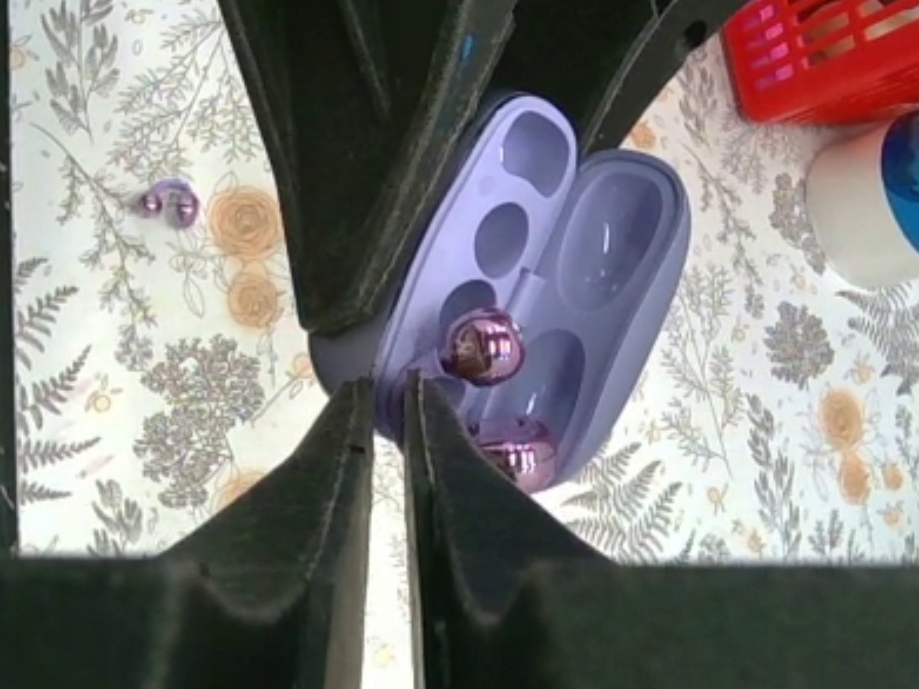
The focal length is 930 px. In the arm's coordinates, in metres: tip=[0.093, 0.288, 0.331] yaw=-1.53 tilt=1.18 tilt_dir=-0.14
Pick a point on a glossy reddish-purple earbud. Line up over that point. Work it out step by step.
Glossy reddish-purple earbud: at (483, 351)
Going straight down, the gripper lands at: (388, 397)
Gap right in the image ~ 0.014 m
Gap up in the image ~ 0.007 m
Image right, in the arm's axes = (cos(yaw), sin(yaw)) = (cos(-1.53), sin(-1.53)) = (0.041, -0.999)
Image up, in the arm's axes = (-sin(yaw), cos(yaw)) = (0.999, 0.041)
Move = gap right * image right + gap up * image up = 0.014 * (0.041, -0.999) + 0.007 * (0.999, 0.041) = (0.008, -0.014) m
Goal = tip + move = (0.093, 0.288) + (0.008, -0.014) = (0.101, 0.274) m
Distance to move = sqrt(0.008**2 + (-0.014)**2) = 0.016 m
Lined up already (within 0.02 m)? 0.016 < 0.02, so yes
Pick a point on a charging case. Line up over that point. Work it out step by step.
Charging case: at (546, 238)
Going straight down, the gripper lands at: (388, 397)
Gap right in the image ~ 0.028 m
Gap up in the image ~ 0.029 m
Image right, in the arm's axes = (cos(yaw), sin(yaw)) = (cos(-1.53), sin(-1.53)) = (0.041, -0.999)
Image up, in the arm's axes = (-sin(yaw), cos(yaw)) = (0.999, 0.041)
Move = gap right * image right + gap up * image up = 0.028 * (0.041, -0.999) + 0.029 * (0.999, 0.041) = (0.030, -0.027) m
Goal = tip + move = (0.093, 0.288) + (0.030, -0.027) = (0.123, 0.261) m
Distance to move = sqrt(0.030**2 + (-0.027)**2) = 0.040 m
Lined up already (within 0.02 m)? 0.040 >= 0.02, so no
